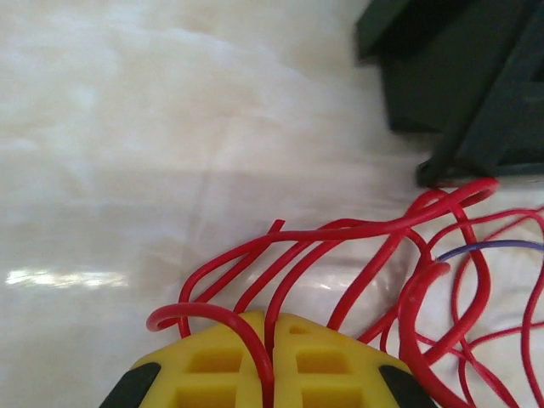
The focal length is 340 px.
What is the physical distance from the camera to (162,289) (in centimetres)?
9.4

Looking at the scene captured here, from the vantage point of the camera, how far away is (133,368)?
63 millimetres

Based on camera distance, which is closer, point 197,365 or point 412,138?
point 197,365

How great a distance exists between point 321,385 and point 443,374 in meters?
0.074

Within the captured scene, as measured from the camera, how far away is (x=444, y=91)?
90 mm

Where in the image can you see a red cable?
(208, 308)

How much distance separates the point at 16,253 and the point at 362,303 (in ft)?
0.329

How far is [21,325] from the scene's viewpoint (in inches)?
3.34

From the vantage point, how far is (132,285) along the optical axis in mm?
92

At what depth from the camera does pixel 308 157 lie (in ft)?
0.362

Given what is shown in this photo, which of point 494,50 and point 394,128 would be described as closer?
point 494,50

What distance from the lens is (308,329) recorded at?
0.259 feet

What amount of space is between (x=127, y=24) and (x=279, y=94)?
0.173 feet

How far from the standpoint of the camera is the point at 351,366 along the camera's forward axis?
0.064 m

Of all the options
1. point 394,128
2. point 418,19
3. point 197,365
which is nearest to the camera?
point 197,365

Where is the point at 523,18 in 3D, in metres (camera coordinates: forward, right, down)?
(0.066, 0.051, -0.037)

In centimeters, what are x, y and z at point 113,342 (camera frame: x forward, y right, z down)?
(8.9, -4.1, 3.6)

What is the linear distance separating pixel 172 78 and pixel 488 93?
0.281ft
